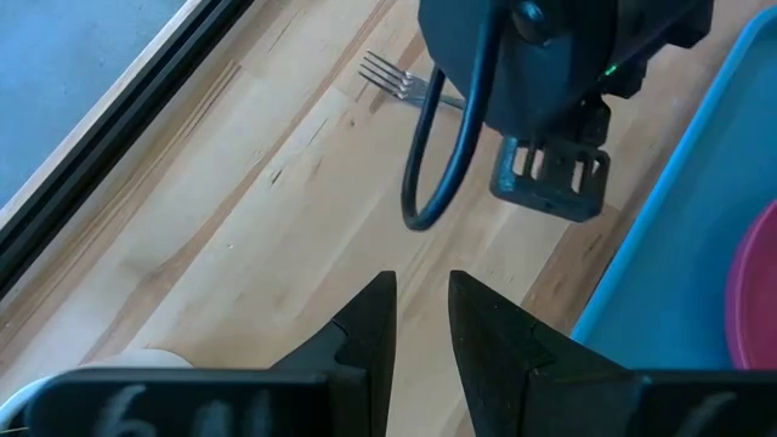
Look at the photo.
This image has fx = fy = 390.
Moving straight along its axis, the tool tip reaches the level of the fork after 25.0cm.
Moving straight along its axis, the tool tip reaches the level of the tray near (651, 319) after 16.3cm.
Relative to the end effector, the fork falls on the left.
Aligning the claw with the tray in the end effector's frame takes 19.1cm right and 11.9cm down.
